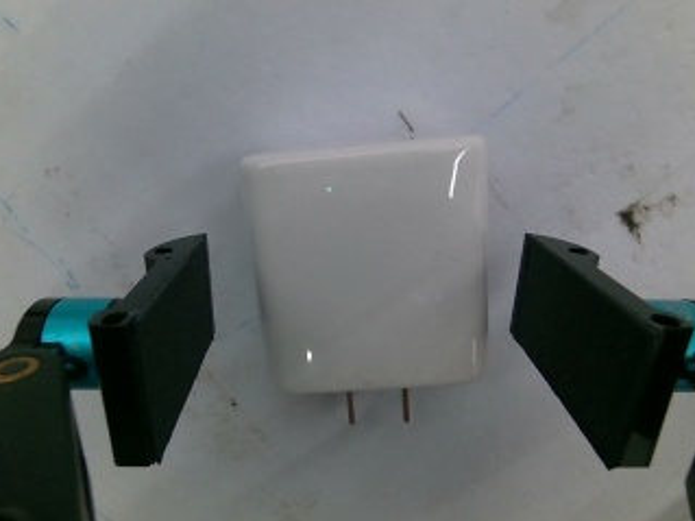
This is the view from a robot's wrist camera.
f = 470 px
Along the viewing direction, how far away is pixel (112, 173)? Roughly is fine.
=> Approximately 11 cm
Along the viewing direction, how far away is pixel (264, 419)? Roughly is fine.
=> Approximately 13 cm
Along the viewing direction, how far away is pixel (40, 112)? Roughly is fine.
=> Approximately 10 cm
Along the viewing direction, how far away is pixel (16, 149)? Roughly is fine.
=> Approximately 11 cm
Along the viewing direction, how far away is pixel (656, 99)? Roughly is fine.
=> Approximately 11 cm
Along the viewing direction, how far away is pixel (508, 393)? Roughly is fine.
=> Approximately 12 cm
